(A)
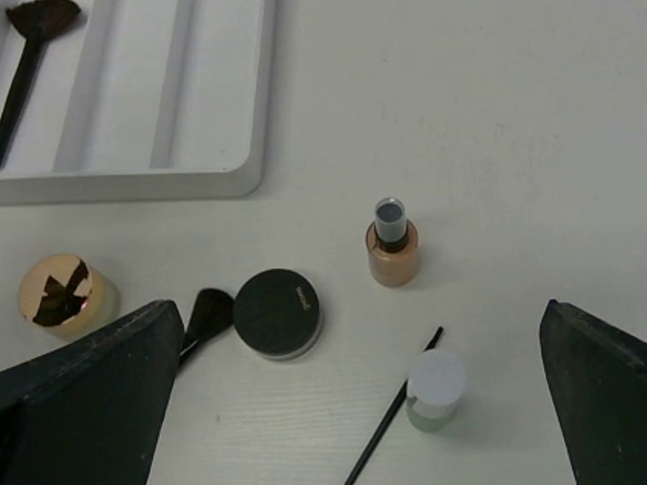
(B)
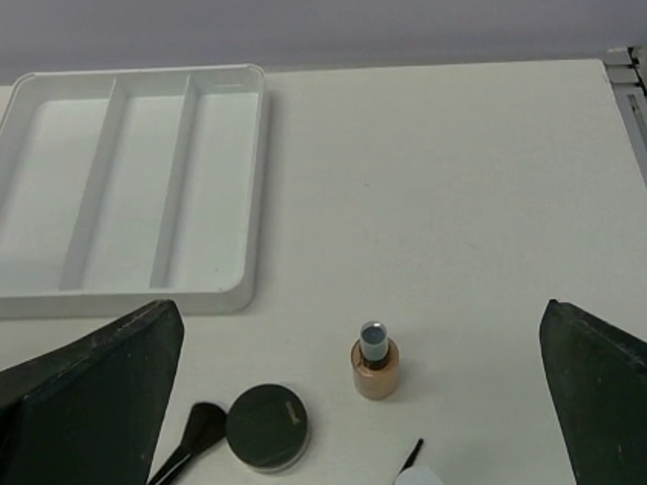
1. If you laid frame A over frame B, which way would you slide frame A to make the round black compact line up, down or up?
Down
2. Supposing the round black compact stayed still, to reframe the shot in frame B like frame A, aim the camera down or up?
Down
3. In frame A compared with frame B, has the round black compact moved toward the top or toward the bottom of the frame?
Toward the top
